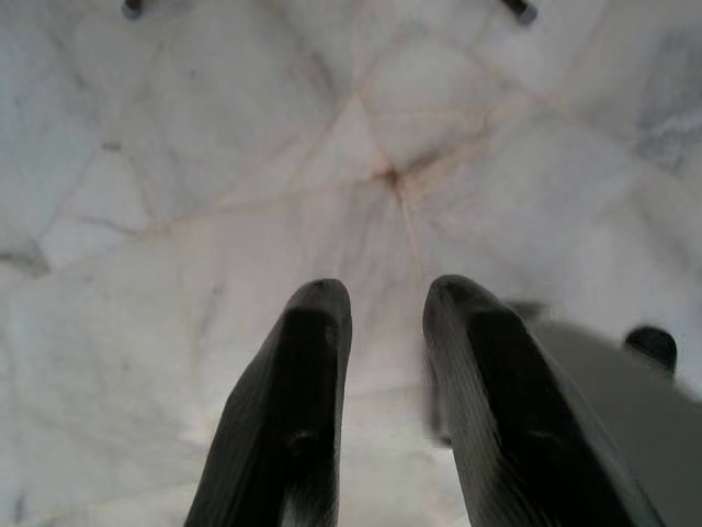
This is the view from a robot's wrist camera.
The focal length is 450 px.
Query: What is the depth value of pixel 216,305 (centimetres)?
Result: In camera coordinates, pixel 216,305 has a depth of 70.1 centimetres.
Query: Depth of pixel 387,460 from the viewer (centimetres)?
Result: The estimated depth of pixel 387,460 from the camera is 65.7 centimetres.
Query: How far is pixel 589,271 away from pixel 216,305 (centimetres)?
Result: Straight-line distance, pixel 589,271 to pixel 216,305: 57.0 centimetres.
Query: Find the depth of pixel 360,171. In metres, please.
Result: The range from the camera to pixel 360,171 is 0.684 metres.
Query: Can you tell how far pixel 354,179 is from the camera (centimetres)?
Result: Relative to the camera, pixel 354,179 sits at a depth of 68.5 centimetres.
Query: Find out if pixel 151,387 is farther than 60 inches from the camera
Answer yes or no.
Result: No.
